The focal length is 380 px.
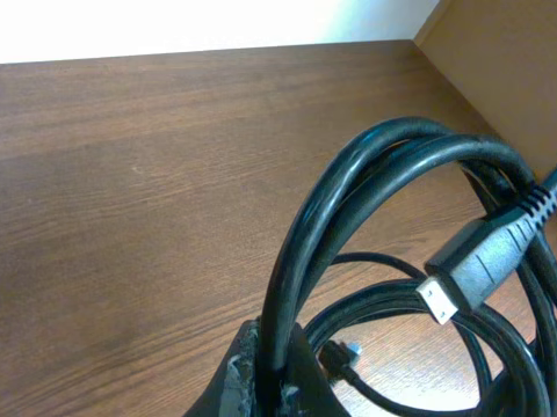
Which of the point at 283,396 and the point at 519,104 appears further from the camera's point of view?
the point at 519,104

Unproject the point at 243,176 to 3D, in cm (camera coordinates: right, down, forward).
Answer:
(-4.6, -4.1, 48.8)

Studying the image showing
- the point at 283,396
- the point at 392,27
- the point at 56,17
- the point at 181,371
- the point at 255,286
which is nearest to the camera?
the point at 283,396

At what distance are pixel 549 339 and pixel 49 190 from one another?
1.406 feet

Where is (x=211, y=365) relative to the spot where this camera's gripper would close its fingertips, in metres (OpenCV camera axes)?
(-0.062, 0.114, 0.258)

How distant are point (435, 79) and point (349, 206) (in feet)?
2.75

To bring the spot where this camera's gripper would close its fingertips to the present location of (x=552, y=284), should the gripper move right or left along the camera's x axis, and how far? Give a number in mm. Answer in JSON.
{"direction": "right", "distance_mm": 91}

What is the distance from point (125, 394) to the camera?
0.32m

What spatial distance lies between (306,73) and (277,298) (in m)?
0.63

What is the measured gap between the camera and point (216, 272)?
405mm

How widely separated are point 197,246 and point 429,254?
31.9cm

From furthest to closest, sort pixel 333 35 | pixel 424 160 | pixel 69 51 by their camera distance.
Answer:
pixel 333 35 > pixel 69 51 > pixel 424 160

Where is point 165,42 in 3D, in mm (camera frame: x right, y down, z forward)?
(-166, -244, 549)

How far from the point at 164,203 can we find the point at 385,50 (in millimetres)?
610

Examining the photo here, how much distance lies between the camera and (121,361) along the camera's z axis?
33.0 centimetres

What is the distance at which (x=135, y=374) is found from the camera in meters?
0.33

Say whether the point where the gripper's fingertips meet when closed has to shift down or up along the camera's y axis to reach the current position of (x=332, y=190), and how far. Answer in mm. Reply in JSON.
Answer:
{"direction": "up", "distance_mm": 38}

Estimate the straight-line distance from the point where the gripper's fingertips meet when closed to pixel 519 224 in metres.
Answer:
0.08

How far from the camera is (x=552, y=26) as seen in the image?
656 mm

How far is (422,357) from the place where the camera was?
432 millimetres

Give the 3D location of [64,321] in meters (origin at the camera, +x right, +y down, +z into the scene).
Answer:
(-0.190, 0.101, 0.332)

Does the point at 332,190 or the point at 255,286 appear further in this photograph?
the point at 255,286

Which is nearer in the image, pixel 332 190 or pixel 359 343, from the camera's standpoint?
pixel 332 190

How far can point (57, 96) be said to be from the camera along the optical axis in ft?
1.50

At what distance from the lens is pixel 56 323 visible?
0.33 metres

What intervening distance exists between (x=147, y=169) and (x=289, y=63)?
1.120 feet

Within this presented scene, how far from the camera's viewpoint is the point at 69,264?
35.9cm
